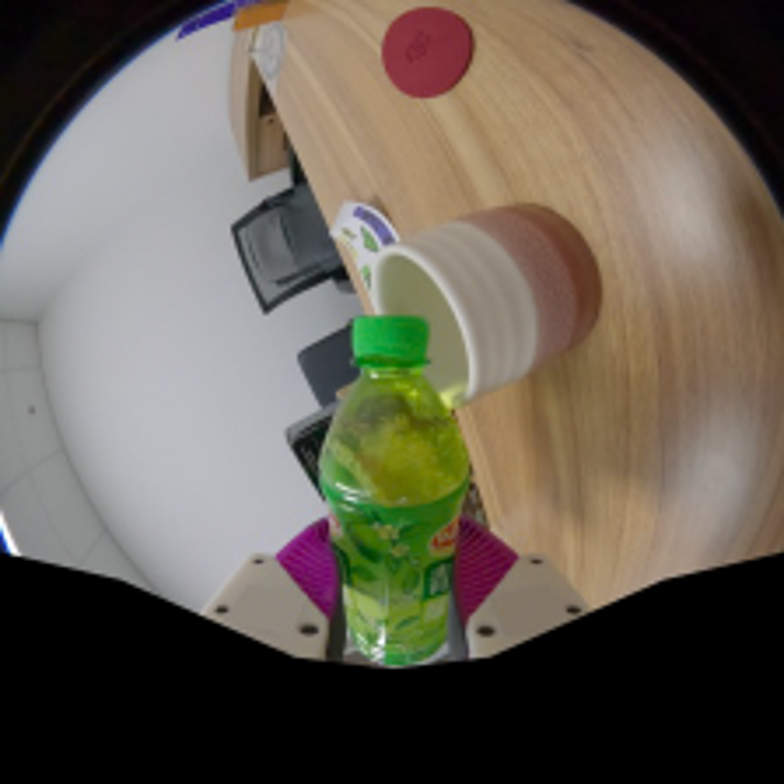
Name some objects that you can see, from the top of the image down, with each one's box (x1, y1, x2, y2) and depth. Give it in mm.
- black office chair: [231, 147, 354, 312]; 899 mm
- white and pink cup: [371, 206, 602, 406]; 95 mm
- black office chair: [298, 326, 360, 406]; 1234 mm

